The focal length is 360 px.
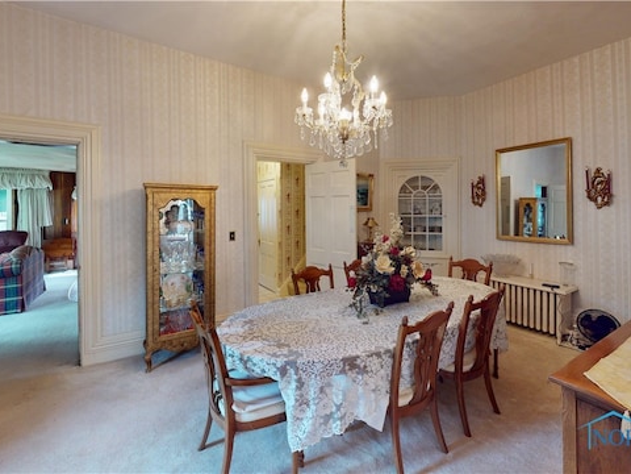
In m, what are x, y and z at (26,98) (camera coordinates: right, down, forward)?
(-2.32, -1.11, 2.81)

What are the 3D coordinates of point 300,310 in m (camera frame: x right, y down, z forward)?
(-0.10, 0.49, 2.39)

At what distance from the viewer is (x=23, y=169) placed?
320 inches

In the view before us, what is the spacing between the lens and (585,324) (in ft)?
12.1

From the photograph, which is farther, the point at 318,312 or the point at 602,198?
the point at 602,198

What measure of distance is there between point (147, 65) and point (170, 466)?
3305 millimetres

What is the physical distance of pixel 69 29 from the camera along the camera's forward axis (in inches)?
117

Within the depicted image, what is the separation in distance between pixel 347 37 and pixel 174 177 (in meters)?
2.10

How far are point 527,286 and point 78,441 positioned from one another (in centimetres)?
424

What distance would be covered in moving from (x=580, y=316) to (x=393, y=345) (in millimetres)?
3023

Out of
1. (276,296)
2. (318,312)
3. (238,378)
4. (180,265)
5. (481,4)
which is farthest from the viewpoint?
(276,296)

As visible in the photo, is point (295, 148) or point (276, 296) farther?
point (276, 296)

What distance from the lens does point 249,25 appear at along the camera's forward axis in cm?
304

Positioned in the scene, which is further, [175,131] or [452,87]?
[452,87]

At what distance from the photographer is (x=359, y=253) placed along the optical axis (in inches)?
199

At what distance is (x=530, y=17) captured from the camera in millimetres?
2975

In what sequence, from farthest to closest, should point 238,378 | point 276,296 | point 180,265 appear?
point 276,296 > point 180,265 > point 238,378

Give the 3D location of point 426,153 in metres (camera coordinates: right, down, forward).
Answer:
(1.55, -1.17, 5.07)

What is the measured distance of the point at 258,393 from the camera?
1.83 m

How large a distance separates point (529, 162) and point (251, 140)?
126 inches

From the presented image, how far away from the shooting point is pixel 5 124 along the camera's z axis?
271 centimetres

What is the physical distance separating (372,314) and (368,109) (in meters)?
1.47

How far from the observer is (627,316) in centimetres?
349
